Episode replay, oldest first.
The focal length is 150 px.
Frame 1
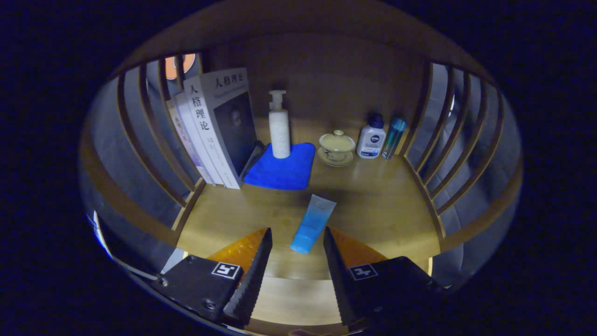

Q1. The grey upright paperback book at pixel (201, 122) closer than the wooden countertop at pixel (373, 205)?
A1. Yes

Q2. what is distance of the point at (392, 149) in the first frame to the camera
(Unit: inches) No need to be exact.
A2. 14 inches

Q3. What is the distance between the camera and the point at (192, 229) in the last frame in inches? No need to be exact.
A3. 8 inches

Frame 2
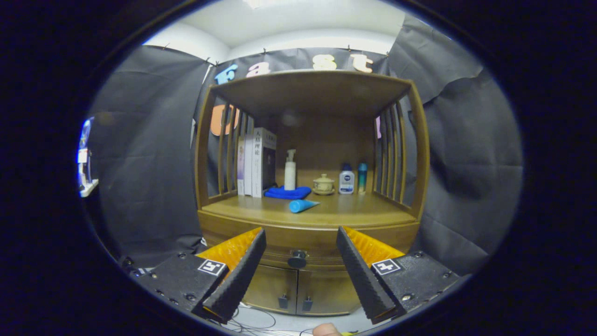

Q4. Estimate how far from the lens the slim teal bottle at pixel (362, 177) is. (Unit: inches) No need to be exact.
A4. 23 inches

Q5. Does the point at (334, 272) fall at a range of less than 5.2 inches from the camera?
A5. No

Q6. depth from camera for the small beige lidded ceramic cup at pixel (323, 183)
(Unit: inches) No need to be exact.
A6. 22 inches

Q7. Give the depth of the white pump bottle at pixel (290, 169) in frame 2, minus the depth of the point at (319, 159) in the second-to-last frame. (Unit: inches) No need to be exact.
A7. 9 inches

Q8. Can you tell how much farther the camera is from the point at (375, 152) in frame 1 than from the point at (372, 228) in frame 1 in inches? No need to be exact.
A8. 5 inches

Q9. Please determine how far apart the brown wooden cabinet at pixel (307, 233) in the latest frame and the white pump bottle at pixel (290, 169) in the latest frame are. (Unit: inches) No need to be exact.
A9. 14 inches

